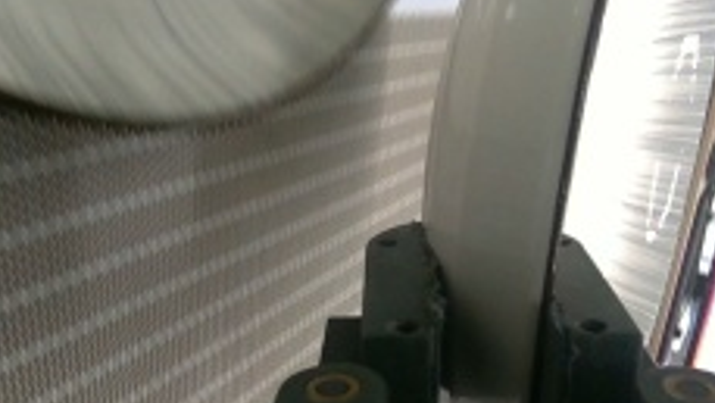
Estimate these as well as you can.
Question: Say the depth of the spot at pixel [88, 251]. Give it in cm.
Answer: The camera is 15.0 cm from the spot at pixel [88, 251].

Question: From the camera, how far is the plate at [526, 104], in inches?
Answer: Estimated at 3.2 in.

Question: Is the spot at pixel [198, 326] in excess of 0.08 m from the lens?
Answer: yes

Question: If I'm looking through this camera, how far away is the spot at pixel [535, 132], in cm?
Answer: 8.1 cm or so.

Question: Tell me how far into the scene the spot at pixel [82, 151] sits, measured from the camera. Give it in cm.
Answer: Looks like 14.4 cm.

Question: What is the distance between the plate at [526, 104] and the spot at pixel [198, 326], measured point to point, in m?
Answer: That's roughly 0.133 m.

